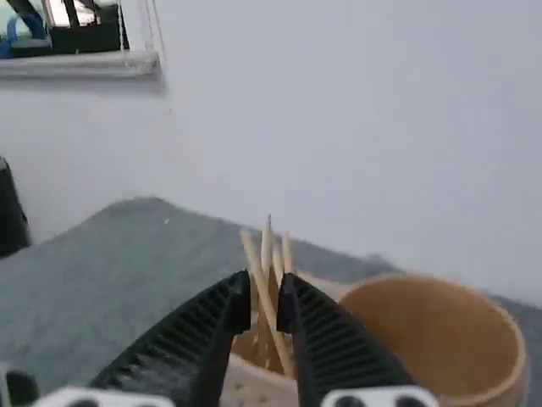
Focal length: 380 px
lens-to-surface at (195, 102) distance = 52 cm
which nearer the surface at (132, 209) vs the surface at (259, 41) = the surface at (259, 41)
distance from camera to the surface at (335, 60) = 39 cm
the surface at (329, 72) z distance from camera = 40 cm
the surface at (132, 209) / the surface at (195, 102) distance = 24 cm
